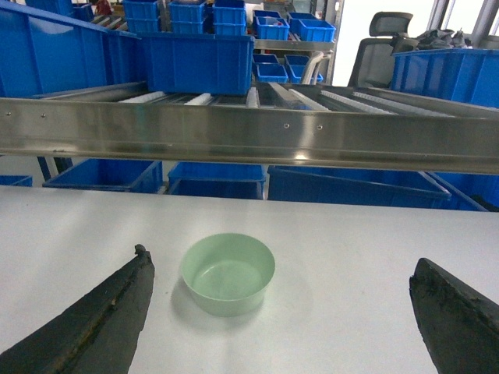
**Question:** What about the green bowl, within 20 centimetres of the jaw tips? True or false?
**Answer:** false

